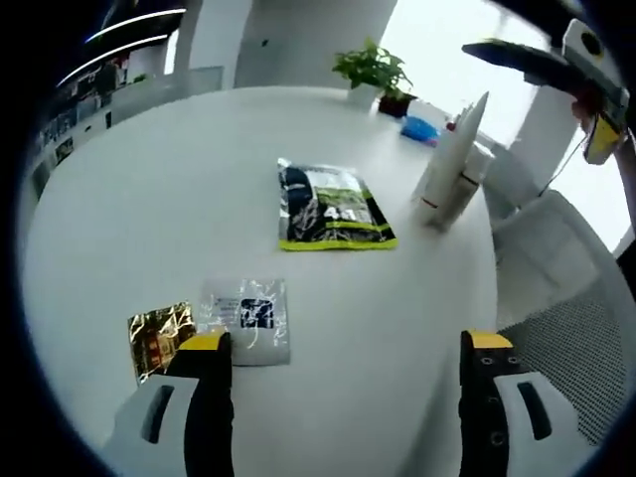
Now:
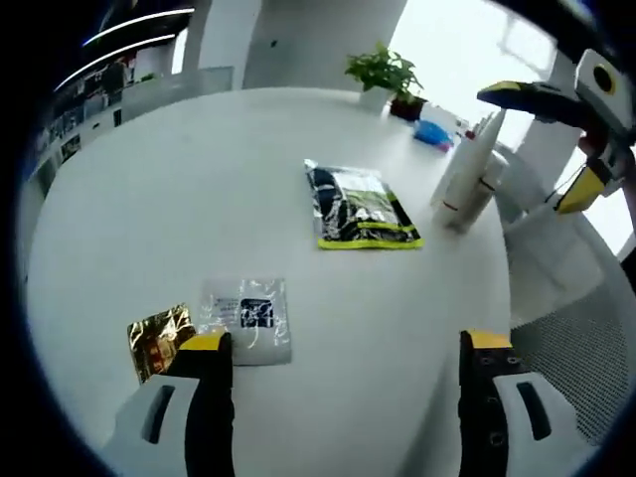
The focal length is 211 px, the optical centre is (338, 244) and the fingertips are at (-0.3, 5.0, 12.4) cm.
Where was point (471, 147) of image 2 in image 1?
[451, 139]
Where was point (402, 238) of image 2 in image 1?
[375, 237]
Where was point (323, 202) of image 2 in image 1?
[292, 202]
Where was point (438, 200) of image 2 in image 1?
[418, 197]
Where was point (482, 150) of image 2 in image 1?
[463, 142]
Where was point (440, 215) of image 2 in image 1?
[419, 212]
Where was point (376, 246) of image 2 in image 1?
[345, 247]
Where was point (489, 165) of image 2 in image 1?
[470, 157]
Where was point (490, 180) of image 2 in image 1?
[472, 174]
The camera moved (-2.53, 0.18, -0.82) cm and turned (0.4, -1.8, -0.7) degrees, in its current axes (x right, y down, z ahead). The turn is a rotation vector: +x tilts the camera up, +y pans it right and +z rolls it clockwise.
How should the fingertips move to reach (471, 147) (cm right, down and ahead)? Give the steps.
Same point in image 1: (451, 139)
Lens distortion: too large to triangulate
Depth ≈ 19.4 cm
Right of the camera ≈ 15.7 cm
Down from the camera ≈ -11.4 cm
From the fingertips = (right, down, depth) − fingertips = (15.7, -11.4, 19.4) − (-0.3, 5.0, 12.4) = (16.0, -16.4, 7.0) cm
Between the fingers? no
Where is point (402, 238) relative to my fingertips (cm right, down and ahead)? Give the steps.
Same point in image 1: (375, 237)
Lens distortion: too large to triangulate
Depth ≈ 22.0 cm
Right of the camera ≈ 6.9 cm
Down from the camera ≈ -0.7 cm
From the fingertips = (right, down, depth) − fingertips = (6.9, -0.7, 22.0) − (-0.3, 5.0, 12.4) = (7.2, -5.7, 9.6) cm
Between the fingers? no
